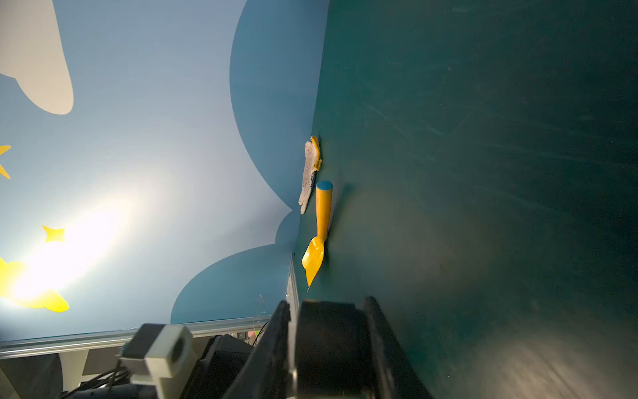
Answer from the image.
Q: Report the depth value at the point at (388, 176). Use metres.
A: In camera coordinates, the point at (388, 176) has a depth of 0.215 metres.
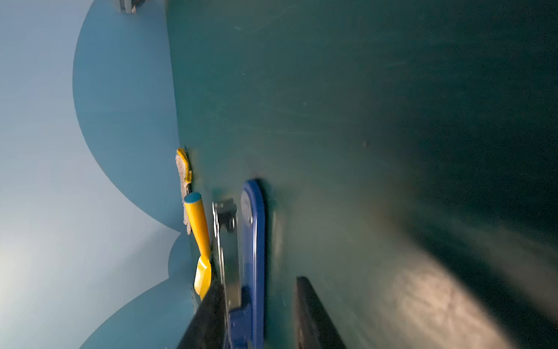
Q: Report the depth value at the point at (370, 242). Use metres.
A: In camera coordinates, the point at (370, 242) has a depth of 0.109 metres.
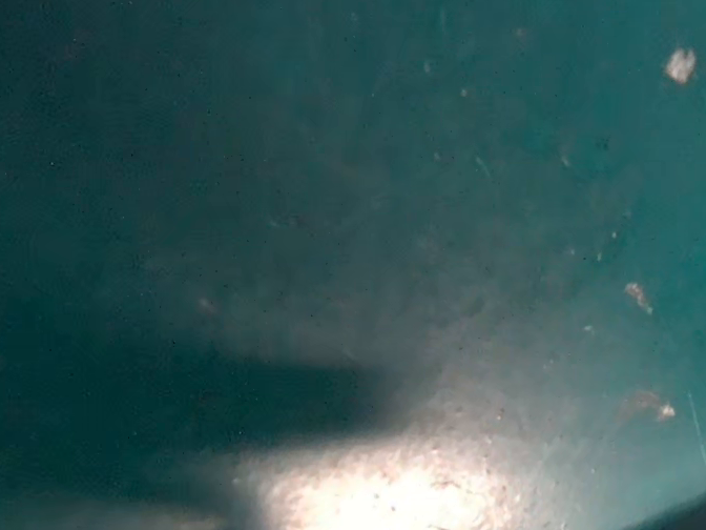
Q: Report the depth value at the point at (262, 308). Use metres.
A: In camera coordinates, the point at (262, 308) has a depth of 0.109 metres.
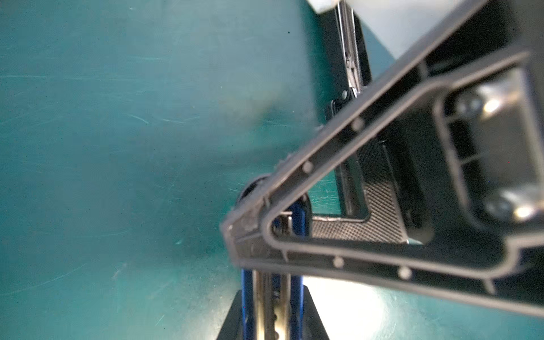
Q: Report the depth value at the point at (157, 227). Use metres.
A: In camera coordinates, the point at (157, 227) has a depth of 0.142 metres.
